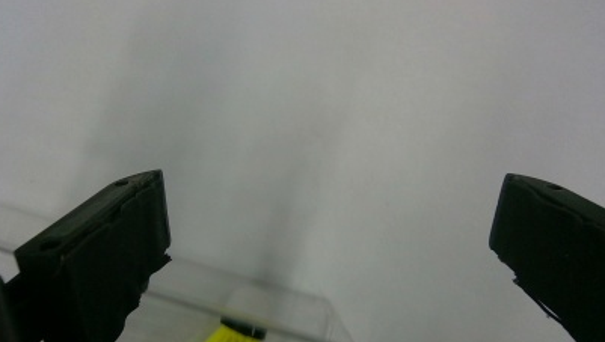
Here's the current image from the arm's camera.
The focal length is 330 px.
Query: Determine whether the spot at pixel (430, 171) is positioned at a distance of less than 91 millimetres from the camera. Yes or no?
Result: No.
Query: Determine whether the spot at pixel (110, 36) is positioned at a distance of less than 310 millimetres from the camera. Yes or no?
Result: Yes.
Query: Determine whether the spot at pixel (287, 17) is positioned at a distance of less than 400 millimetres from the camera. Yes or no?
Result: Yes.
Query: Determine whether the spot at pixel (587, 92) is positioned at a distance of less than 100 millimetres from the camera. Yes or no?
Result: No.
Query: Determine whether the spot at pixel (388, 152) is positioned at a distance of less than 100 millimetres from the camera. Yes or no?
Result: No.
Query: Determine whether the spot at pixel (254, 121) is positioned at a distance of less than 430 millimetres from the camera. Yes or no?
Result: Yes.
